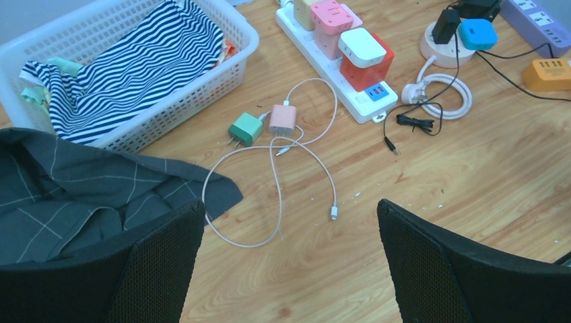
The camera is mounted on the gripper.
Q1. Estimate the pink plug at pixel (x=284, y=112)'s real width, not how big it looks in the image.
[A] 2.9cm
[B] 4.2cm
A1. B

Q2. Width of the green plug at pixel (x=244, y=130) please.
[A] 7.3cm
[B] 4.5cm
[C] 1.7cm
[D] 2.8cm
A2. B

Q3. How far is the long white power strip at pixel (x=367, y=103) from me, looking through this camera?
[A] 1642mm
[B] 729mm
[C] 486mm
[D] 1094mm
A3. C

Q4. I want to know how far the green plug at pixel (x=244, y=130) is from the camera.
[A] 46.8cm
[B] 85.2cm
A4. A

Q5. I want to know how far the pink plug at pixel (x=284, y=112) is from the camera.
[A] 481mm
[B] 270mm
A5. A

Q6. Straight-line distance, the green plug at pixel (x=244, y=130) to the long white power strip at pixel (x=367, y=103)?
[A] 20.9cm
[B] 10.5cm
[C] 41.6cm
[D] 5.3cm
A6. A

